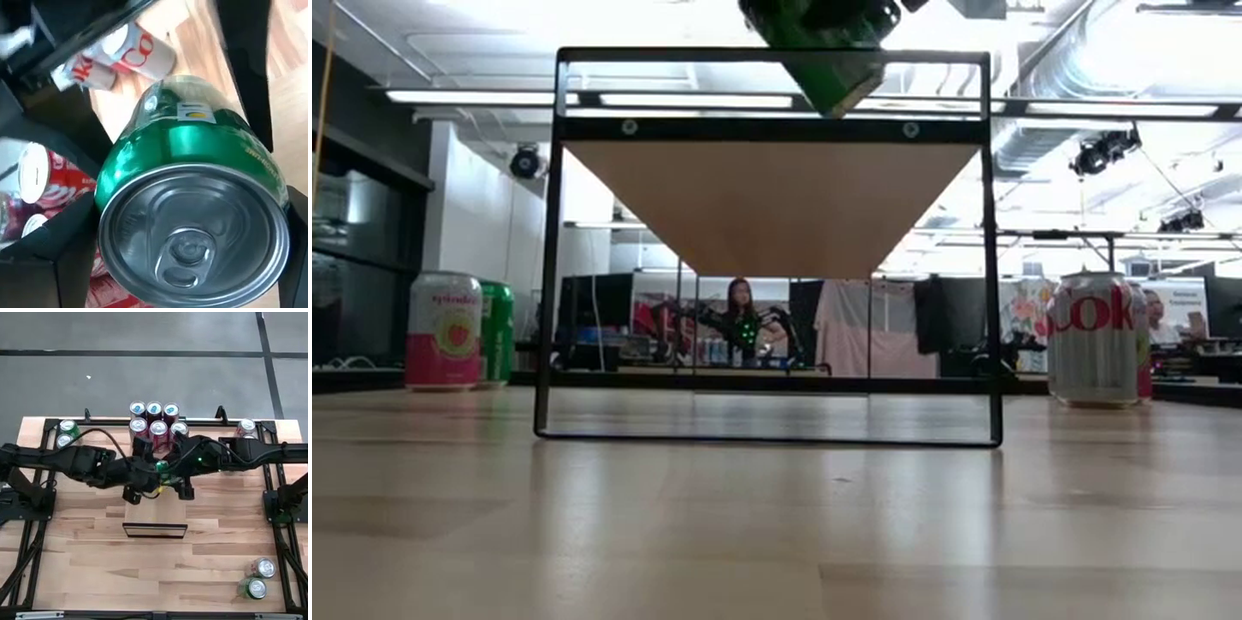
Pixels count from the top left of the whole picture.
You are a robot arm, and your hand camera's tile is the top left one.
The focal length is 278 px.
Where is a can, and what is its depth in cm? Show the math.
Location: (194, 205)
Endpoints: (94, 195), (286, 189)
Span in the image = sqrt((286 - 94)^2 + (195 - 189)^2) = 192 px
Physical span: about 5.7 cm
Depth = focal length * physical span / span in the image = 278 * 5.7 / 192 = 8.3 cm
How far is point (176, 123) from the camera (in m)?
0.09
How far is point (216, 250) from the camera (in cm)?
8.0
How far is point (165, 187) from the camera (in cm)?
7.6
